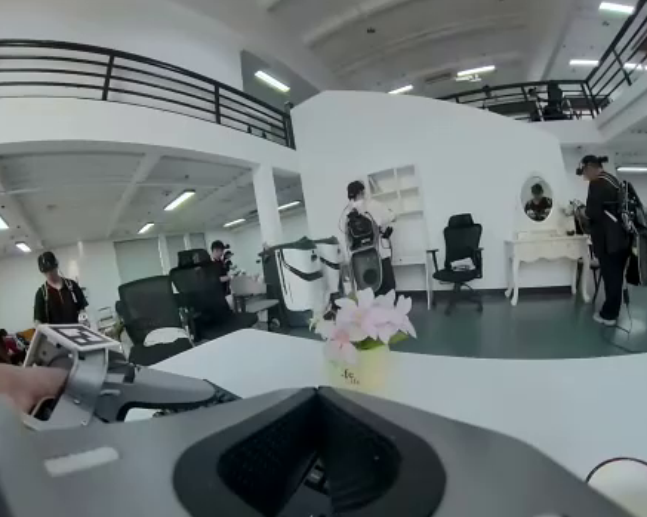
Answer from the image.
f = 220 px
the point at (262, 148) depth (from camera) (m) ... 3.07
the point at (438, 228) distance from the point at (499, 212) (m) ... 0.79
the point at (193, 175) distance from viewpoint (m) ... 3.24
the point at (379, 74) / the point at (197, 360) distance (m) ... 7.40
